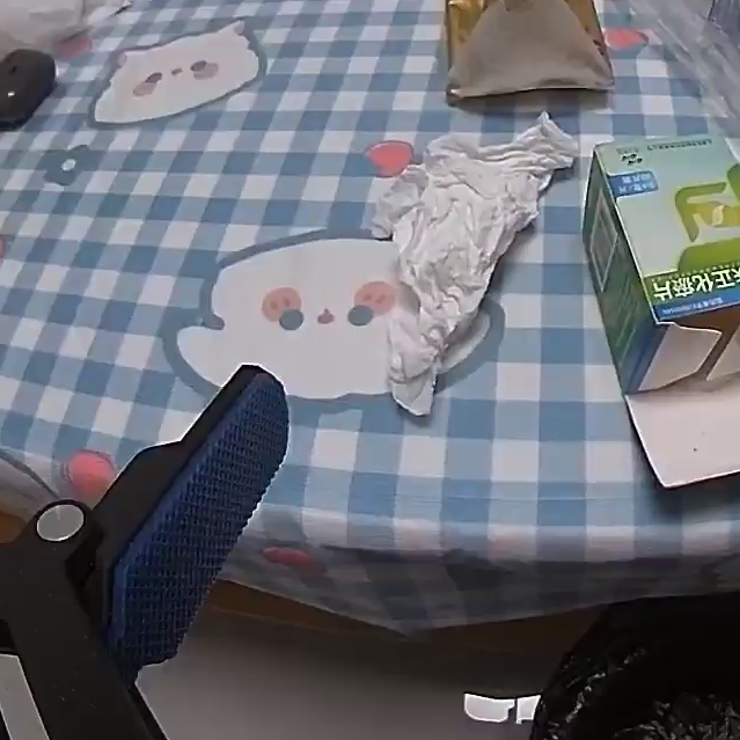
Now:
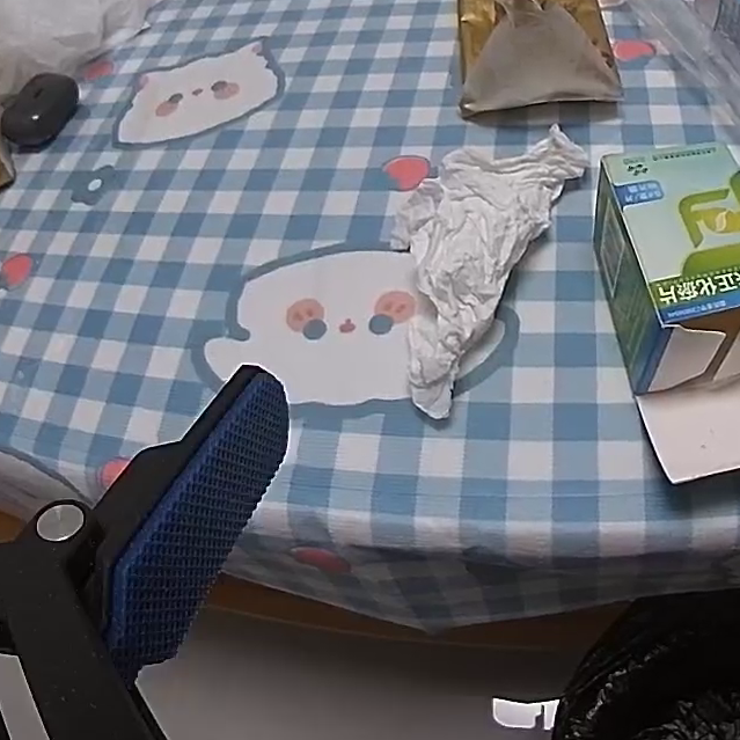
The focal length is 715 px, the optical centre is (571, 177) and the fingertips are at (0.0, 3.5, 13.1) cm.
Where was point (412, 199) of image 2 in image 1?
[395, 186]
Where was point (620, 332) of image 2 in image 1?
[609, 328]
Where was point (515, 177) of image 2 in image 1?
[503, 166]
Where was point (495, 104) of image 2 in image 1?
[482, 90]
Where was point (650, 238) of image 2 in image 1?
[644, 231]
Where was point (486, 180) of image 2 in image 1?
[473, 167]
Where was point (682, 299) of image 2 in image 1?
[677, 295]
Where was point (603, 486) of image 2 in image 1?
[591, 489]
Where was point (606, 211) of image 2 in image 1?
[597, 202]
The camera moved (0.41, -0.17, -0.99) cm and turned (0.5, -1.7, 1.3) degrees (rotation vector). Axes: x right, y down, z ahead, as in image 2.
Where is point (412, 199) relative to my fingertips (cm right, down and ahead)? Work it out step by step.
Match in image 1: (395, 186)
Lens distortion: small
Corrected for the turn = (395, 186) rotated by (-0.5, 1.7, -1.3) degrees = (418, 196)
Parallax in x = 418 - 412 = 6 px, too small to triangulate
Estimated depth: about 28.8 cm
Right of the camera = (x - centre x) * depth / focal length = (412 - 571) * 28.8 / 715 = -6.4 cm
Down from the camera = (y - centre y) * depth / focal length = (199 - 177) * 28.8 / 715 = 0.9 cm
Offset = (right, down, depth) - fingertips = (-6.4, 0.9, 28.8) - (0.0, 3.5, 13.1) = (-6.4, -2.6, 15.7) cm
Between the fingers? no
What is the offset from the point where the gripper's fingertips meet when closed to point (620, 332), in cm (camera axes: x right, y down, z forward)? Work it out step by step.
Match in image 1: (609, 328)
Lens distortion: small
Corrected for the turn = (609, 328) rotated by (-0.5, 1.7, -1.3) degrees = (634, 334)
Parallax in x = 634 - 620 = 14 px
Pixels from centre = 634 - 571 = 63 px
Depth = (focal length * move right - pixels from centre * move ahead) / parallax = (715 * 0.41 - 63 * (-0.99)) / 14 = (293.15 - (-62.37)) / 14 = 355.52 / 14 = 25.4 cm
Right of the camera = (x - centre x) * depth / focal length = (620 - 571) * 25.4 / 715 = 1.7 cm
Down from the camera = (y - centre y) * depth / focal length = (332 - 177) * 25.4 / 715 = 5.5 cm
Offset = (right, down, depth) - fingertips = (1.7, 5.5, 25.4) - (0.0, 3.5, 13.1) = (1.7, 2.0, 12.3) cm
Between the fingers? no
